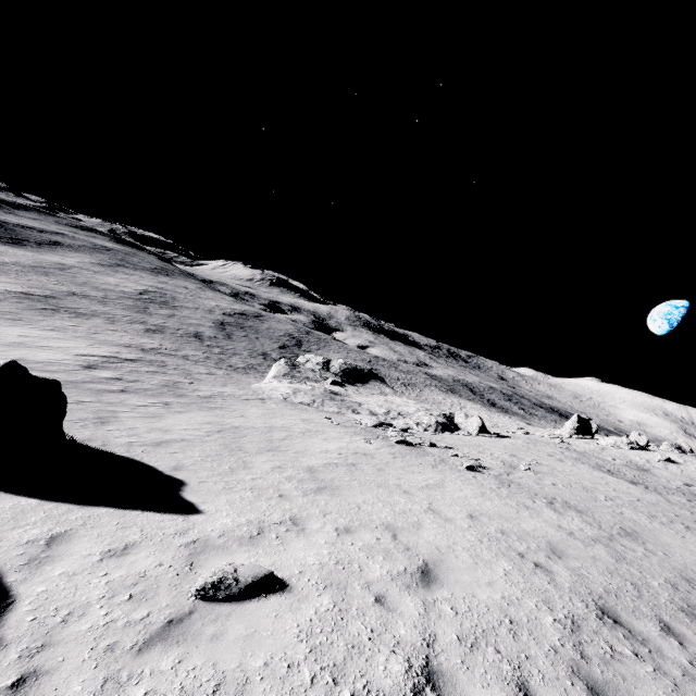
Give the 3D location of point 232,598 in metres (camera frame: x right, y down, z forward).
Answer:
(-1.60, 3.47, 4.82)

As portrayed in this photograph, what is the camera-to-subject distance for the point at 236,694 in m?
3.45

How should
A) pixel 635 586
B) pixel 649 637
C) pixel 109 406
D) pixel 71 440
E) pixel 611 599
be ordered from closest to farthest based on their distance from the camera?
pixel 649 637
pixel 611 599
pixel 635 586
pixel 71 440
pixel 109 406

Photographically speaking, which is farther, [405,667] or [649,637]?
[649,637]

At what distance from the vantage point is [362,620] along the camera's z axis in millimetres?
4793

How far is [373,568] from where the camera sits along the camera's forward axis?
6184mm

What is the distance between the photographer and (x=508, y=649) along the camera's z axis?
15.5 feet

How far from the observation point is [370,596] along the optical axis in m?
5.35

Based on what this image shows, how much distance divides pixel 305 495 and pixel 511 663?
5.78 metres

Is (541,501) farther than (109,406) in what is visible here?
No

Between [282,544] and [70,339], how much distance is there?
37.0 m

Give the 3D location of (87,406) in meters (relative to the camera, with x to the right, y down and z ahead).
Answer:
(-11.04, 2.47, 14.75)

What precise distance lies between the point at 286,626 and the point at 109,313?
205 feet

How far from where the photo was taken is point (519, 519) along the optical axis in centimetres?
1009

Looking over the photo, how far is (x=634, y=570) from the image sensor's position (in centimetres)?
800

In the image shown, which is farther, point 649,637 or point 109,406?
point 109,406

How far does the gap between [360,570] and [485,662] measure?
7.35 feet

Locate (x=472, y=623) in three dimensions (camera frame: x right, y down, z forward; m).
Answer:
(1.82, 4.02, 5.08)

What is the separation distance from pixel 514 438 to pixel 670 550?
78.1 ft

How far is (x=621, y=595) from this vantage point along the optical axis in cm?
677

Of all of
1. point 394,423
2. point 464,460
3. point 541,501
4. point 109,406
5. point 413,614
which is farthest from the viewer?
point 394,423

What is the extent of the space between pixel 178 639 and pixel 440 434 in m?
28.1

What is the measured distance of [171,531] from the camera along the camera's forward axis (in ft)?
20.9
